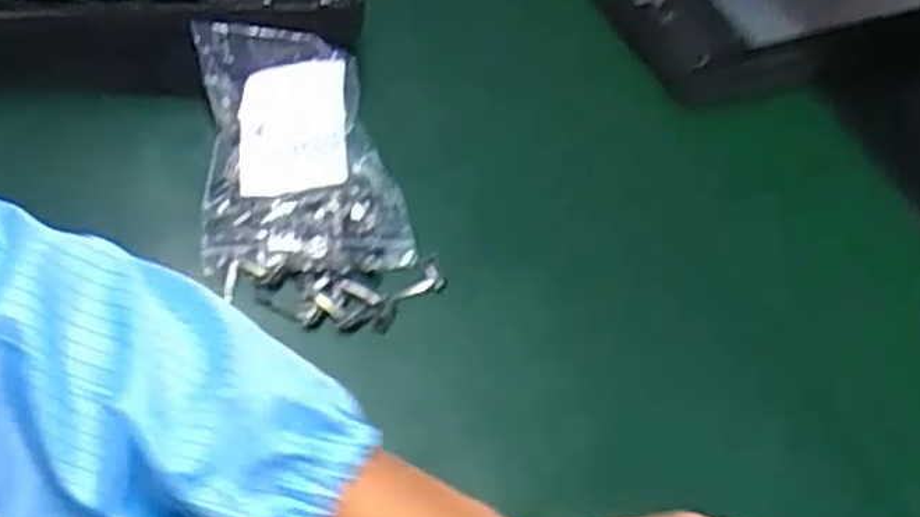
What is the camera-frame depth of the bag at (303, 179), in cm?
45.1
